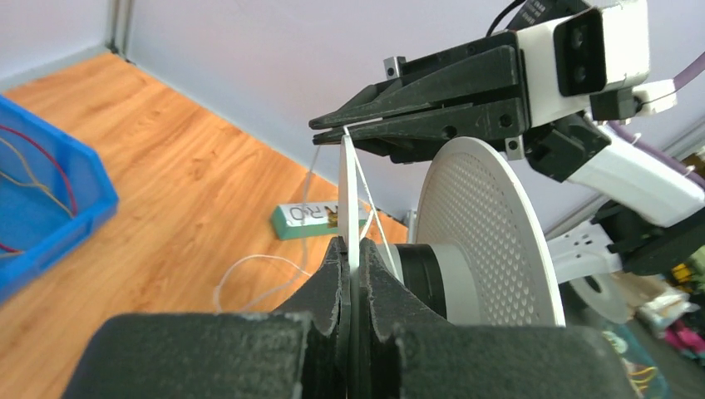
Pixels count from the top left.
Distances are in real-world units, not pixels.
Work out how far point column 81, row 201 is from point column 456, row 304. Around 48.6 cm.
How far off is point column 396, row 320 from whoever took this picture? Around 7.3 cm.
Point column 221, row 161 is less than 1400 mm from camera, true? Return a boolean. True
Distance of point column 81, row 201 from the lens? Around 44.4 cm.
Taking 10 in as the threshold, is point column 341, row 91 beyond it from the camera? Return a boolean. True
